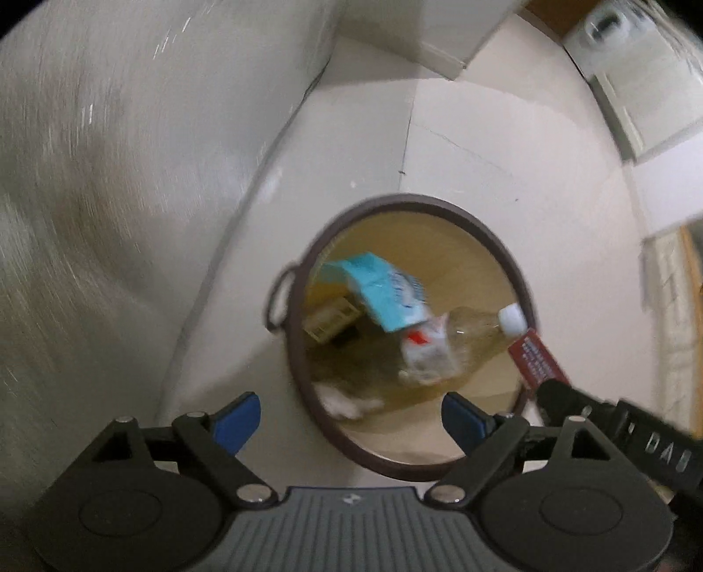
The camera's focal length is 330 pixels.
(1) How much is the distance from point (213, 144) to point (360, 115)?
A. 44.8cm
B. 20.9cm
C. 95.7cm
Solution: A
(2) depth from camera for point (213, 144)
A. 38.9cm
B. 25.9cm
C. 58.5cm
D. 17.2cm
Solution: B
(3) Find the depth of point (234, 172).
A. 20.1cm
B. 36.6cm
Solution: B
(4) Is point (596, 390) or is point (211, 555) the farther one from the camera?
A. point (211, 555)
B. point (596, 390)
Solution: B
